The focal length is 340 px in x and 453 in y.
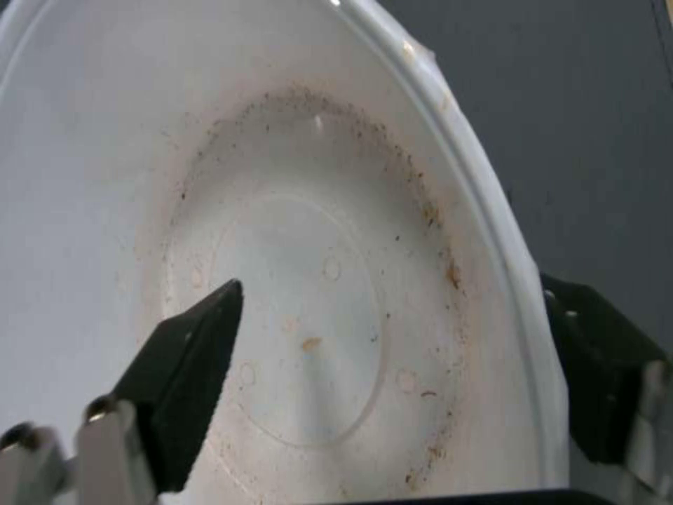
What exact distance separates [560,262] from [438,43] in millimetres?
96

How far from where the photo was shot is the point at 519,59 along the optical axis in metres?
0.15

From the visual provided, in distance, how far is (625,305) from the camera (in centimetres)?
15.2

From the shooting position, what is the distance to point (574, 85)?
149 millimetres

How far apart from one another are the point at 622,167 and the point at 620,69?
0.03m

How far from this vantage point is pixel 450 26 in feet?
0.53

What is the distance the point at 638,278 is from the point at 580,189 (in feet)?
0.13

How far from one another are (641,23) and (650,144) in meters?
0.04

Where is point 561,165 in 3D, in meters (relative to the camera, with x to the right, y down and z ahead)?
(0.102, -0.029, 0.155)

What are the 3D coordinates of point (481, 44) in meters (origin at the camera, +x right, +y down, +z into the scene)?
(0.067, -0.072, 0.158)

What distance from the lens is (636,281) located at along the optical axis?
15.1 centimetres

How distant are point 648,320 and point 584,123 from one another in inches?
2.80

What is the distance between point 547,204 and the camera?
0.519 ft

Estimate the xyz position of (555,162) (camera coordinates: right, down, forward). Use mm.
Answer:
(100, -31, 155)

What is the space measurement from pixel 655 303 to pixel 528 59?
0.10m

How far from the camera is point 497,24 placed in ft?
0.51

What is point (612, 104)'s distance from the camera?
145 mm

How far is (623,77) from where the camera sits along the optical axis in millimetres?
143
